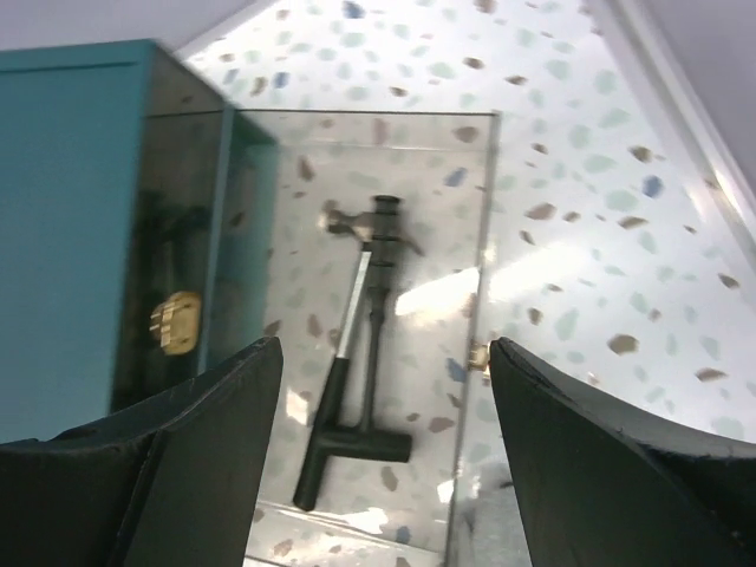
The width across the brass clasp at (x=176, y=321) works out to 29 millimetres.
